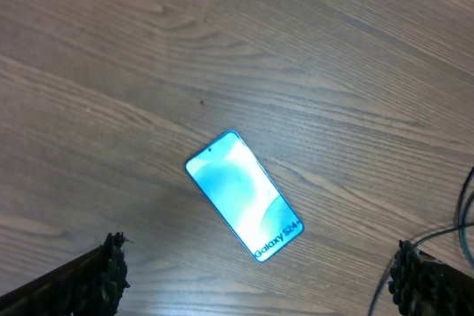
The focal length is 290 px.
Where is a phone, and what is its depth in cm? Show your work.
Pixel: (228, 174)
Endpoints: (207, 146), (283, 246)
Apparent span = sqrt((283 - 207)^2 + (246 - 146)^2) = 126 px
Actual span ≈ 15.6 cm
Depth = focal length * actual span / apparent span = 290 * 15.6 / 126 = 35.9 cm
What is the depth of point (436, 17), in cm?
39.7
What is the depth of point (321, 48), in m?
0.370
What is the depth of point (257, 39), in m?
0.356
